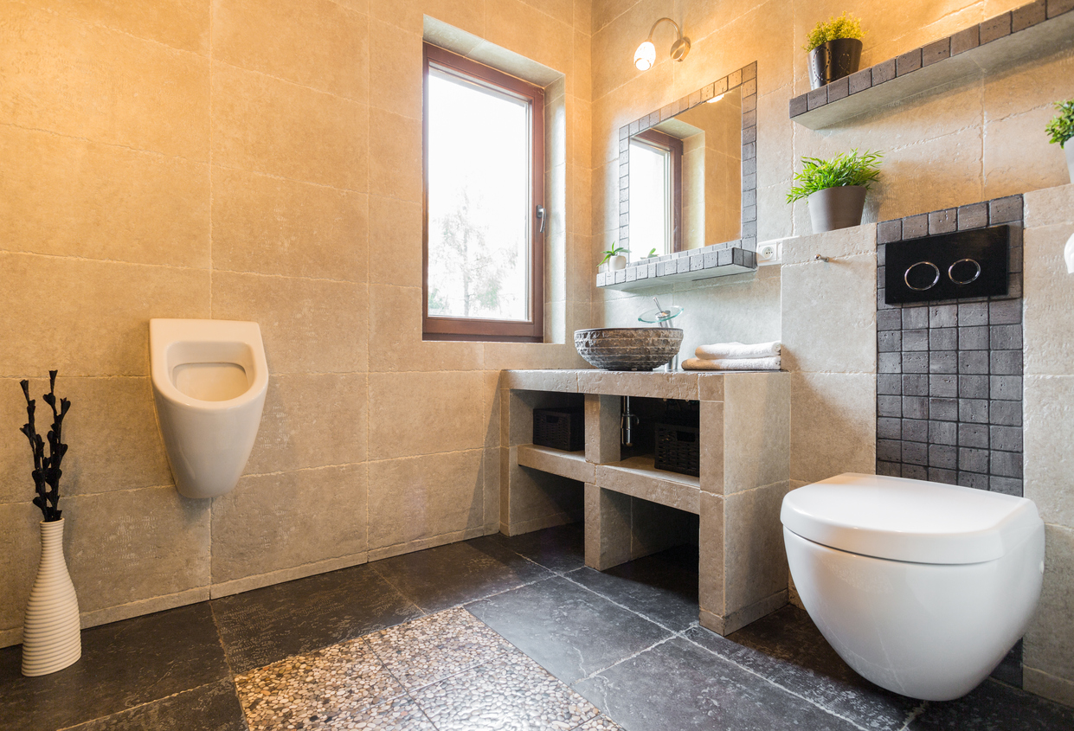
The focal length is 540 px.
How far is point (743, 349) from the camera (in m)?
1.856
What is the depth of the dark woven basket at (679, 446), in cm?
182.3
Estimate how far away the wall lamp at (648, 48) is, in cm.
235.9
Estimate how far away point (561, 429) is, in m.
2.316
